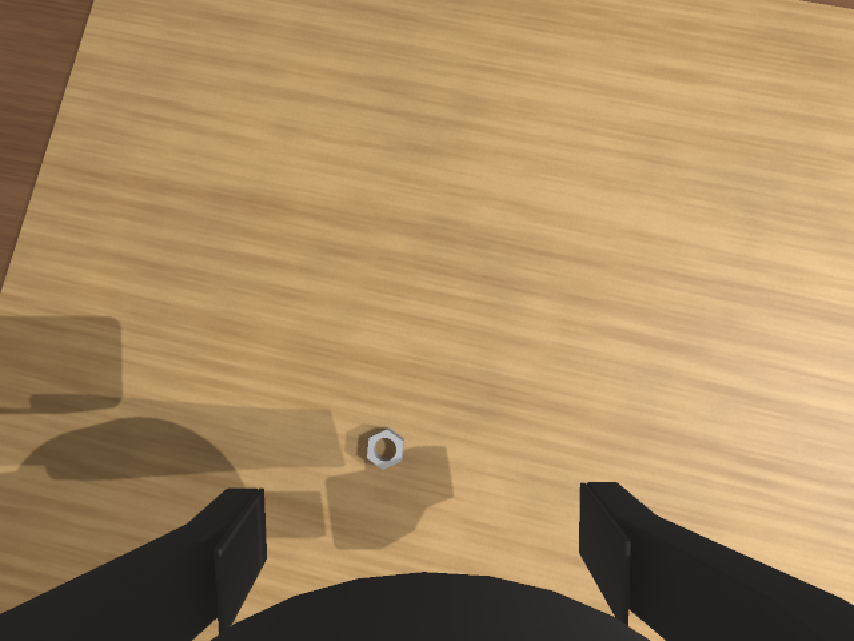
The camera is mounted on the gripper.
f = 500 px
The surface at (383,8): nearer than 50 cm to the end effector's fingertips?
Yes
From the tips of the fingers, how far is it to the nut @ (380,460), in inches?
About 2.4 in from the nut @ (380,460).
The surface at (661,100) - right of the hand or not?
Yes
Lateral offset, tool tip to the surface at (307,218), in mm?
That's 47 mm to the left.
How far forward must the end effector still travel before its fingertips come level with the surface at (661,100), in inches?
Estimated 3.4 in.
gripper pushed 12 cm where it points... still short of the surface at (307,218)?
No
